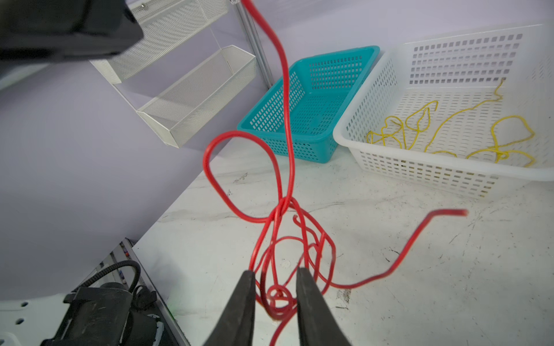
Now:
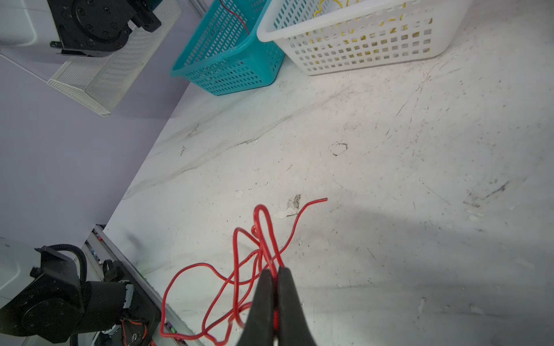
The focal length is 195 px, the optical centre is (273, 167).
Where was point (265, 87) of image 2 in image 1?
[318, 163]
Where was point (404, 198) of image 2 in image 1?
[457, 332]
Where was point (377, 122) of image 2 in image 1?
[430, 242]
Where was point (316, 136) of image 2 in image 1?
[369, 234]
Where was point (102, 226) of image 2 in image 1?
[131, 242]
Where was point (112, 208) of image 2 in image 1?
[143, 225]
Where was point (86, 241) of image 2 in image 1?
[112, 253]
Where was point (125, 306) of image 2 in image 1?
[154, 345]
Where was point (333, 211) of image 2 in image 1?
[385, 320]
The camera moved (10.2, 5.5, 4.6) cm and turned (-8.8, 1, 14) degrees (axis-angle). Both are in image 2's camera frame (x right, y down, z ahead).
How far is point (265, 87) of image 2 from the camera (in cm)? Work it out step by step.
Same point in image 1: (318, 163)
Lens distortion: small
Without the rotation = (318, 163) rotated by (8.8, -1, -14) degrees = (309, 122)
Parallax in x = 309 - 265 = 44 px
Pixels from centre = 309 - 273 = 36 px
Depth = (focal length * move right - pixels from centre * move ahead) / parallax = (195 * 10.2 - 36 * 4.6) / 44 = (1989 - 165.6) / 44 = 1823.4 / 44 = 41.4 cm
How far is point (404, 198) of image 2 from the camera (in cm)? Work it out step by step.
Same point in image 1: (457, 332)
Lens distortion: small, but non-square pixels can throw off triangulation
Depth by eye: about 19.5 cm
